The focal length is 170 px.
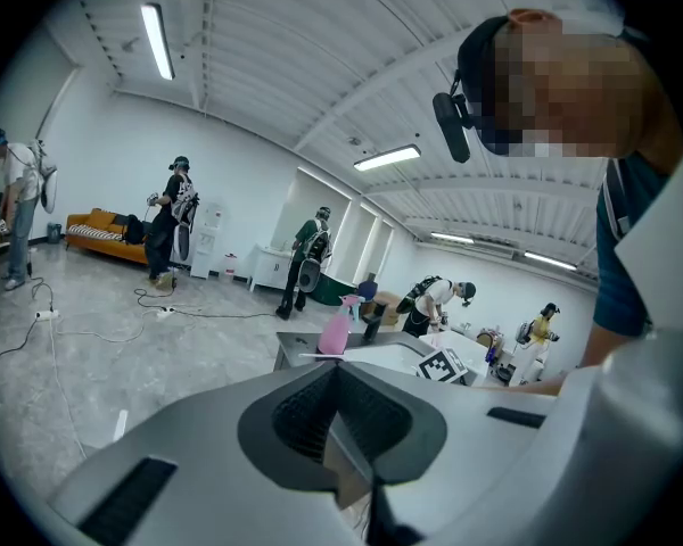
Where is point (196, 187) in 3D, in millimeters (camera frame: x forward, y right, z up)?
(2122, -2349, 1407)

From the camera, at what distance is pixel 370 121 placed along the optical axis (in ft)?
5.773

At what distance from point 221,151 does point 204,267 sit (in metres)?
1.967

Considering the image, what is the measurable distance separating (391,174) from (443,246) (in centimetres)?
285.6

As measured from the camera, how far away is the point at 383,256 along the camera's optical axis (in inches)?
198.35

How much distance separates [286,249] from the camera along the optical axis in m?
3.372

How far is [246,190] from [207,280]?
5.459ft

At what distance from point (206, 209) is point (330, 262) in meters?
2.799

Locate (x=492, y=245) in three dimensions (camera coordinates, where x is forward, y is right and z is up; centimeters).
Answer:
(339.5, 369.1, 69.6)

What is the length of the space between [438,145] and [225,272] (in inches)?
144.14

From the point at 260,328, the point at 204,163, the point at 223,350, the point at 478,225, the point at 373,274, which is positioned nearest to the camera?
the point at 223,350

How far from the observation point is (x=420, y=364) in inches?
11.56

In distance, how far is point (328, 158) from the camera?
3044mm

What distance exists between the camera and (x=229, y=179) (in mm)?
2399

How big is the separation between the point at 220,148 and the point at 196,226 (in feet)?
4.552

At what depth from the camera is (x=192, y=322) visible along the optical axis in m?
1.313

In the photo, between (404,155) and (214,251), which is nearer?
(404,155)

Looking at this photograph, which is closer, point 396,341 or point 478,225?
point 396,341

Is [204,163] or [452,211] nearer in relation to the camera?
[204,163]

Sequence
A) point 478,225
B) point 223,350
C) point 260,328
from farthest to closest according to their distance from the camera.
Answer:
point 478,225, point 260,328, point 223,350

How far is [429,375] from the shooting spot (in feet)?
0.895

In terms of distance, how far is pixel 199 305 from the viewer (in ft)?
5.350

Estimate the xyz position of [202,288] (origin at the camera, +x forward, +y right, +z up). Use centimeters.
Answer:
(203.5, -197.5, -21.3)
